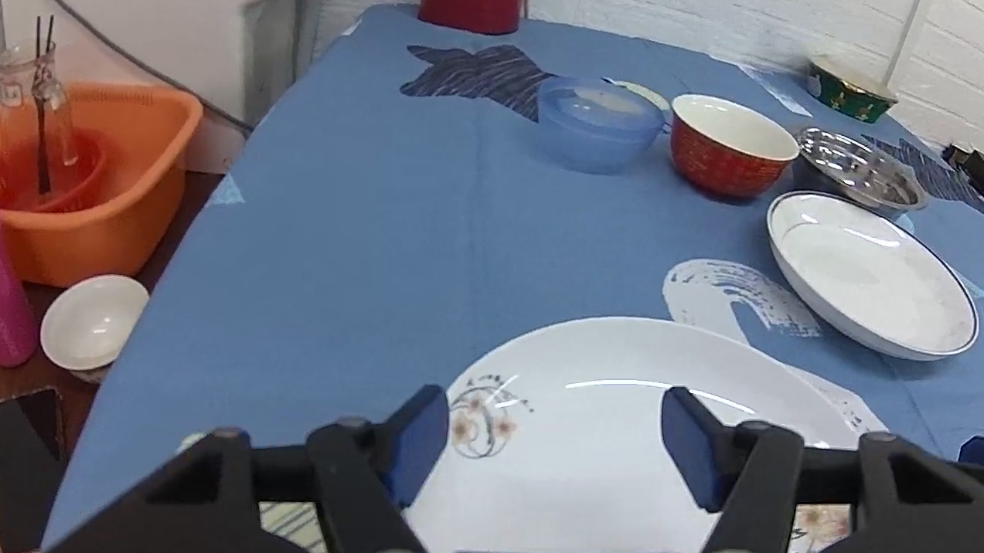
Nearer to camera: the large rimmed plate @ column 861, row 272, or the green bowl @ column 831, row 84? Answer in JSON. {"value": "large rimmed plate"}
Let's figure out how wide the red bowl @ column 728, row 150 is. Measure in cm. Answer in JSON. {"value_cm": 9.0}
Depth comparison between the steel bowl @ column 891, row 181 and the red bowl @ column 728, row 150: which is farther? Answer in JSON. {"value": "steel bowl"}
